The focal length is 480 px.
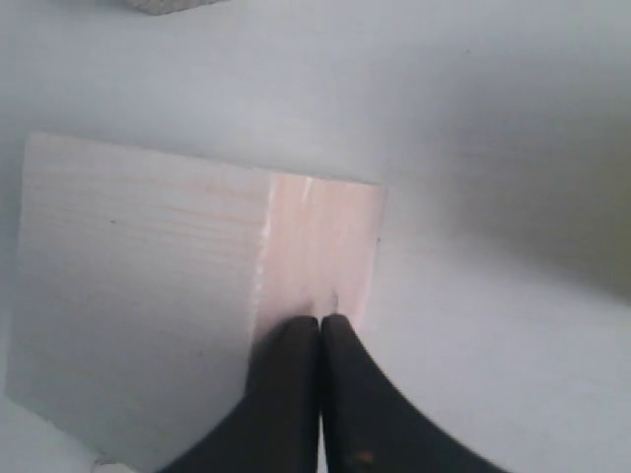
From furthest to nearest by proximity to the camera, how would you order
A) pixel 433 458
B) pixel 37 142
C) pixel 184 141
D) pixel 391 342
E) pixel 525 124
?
pixel 184 141 → pixel 391 342 → pixel 525 124 → pixel 37 142 → pixel 433 458

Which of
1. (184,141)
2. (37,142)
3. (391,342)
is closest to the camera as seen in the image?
(37,142)

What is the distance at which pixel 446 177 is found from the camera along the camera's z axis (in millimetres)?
163

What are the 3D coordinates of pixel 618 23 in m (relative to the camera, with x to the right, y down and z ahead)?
(0.087, -0.055, 0.140)

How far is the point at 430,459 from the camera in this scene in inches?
2.44

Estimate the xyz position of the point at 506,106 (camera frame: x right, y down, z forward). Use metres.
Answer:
(0.060, -0.035, 0.154)

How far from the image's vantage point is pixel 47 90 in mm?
244

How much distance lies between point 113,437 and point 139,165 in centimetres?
6.7

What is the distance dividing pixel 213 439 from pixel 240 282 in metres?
0.040

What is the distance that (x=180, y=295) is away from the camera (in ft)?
0.364

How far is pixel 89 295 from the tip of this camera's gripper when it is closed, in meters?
0.060

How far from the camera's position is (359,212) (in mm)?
150

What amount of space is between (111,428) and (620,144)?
0.518 ft

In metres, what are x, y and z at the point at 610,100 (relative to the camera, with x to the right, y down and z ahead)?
(0.086, -0.034, 0.142)

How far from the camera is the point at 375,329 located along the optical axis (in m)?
0.176

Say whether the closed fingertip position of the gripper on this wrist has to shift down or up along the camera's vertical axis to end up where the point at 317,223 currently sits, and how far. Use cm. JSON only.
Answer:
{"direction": "up", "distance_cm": 3.2}

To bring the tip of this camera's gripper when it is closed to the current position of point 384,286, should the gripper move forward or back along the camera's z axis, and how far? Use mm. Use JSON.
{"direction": "forward", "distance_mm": 53}

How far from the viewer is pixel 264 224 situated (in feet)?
0.333

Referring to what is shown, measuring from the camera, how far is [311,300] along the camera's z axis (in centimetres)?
12.7

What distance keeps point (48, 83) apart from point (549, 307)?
0.243m

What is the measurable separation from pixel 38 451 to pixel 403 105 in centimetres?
25.5

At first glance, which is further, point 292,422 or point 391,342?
point 391,342

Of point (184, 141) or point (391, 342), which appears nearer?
point (391, 342)

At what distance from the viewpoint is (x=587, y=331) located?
0.148 m

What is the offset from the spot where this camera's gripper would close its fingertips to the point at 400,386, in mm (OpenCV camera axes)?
(29, 26, 52)

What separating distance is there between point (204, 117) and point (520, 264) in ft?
0.440

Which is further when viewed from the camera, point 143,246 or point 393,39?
point 393,39
